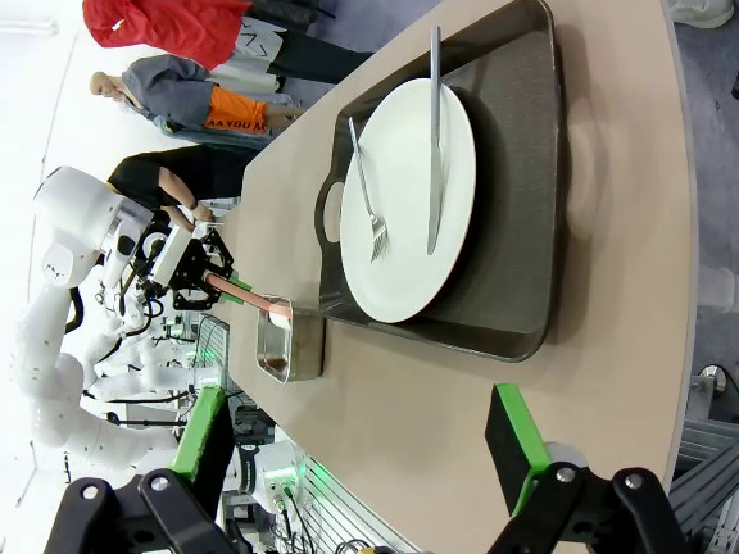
From the camera, how far is the spot at pixel column 339, row 190?

The estimated depth of the spot at pixel column 339, row 190 from the camera is 26 inches.

How much more depth does the spot at pixel column 498, row 100 have than the spot at pixel column 635, row 431?

The extra depth of the spot at pixel column 498, row 100 over the spot at pixel column 635, row 431 is 5 inches.

From where this photo was taken, how far away is the spot at pixel column 441, row 491?

Measured from the camera, the spot at pixel column 441, row 491 is 16 inches away.

